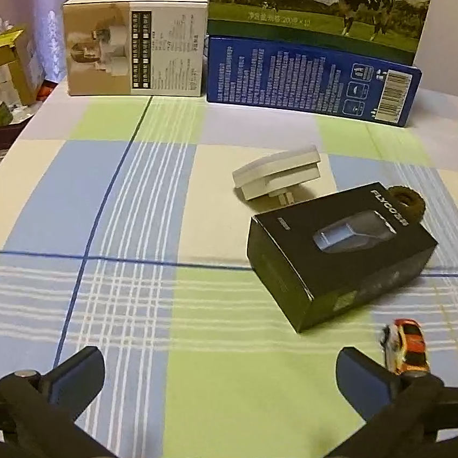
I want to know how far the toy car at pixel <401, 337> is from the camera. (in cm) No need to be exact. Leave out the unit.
25
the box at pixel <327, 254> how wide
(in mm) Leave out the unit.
86
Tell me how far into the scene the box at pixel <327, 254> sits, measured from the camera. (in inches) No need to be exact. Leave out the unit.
10
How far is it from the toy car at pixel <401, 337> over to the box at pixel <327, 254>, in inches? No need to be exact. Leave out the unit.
3
